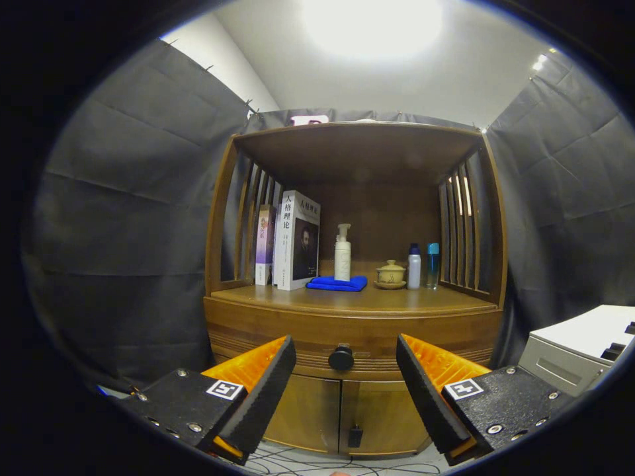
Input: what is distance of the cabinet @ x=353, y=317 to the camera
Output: Approx. 300 millimeters.
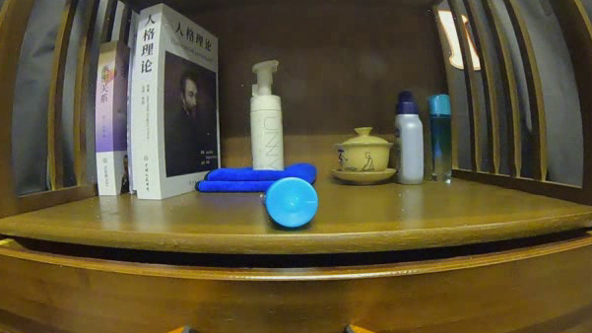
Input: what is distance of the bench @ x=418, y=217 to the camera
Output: Approx. 214 millimeters.
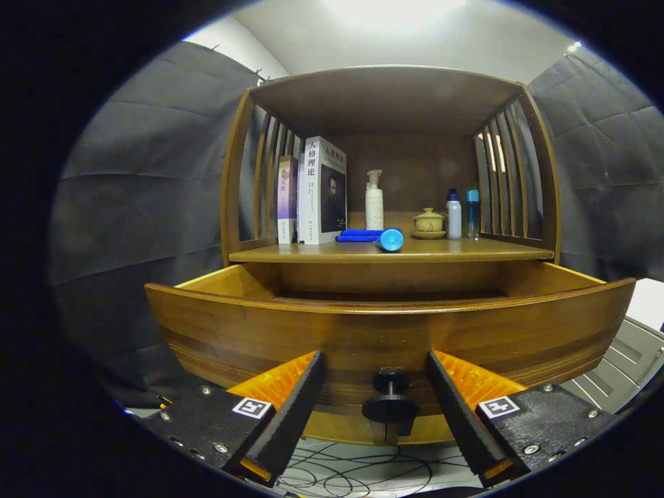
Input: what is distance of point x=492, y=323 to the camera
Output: Approx. 111 millimeters.
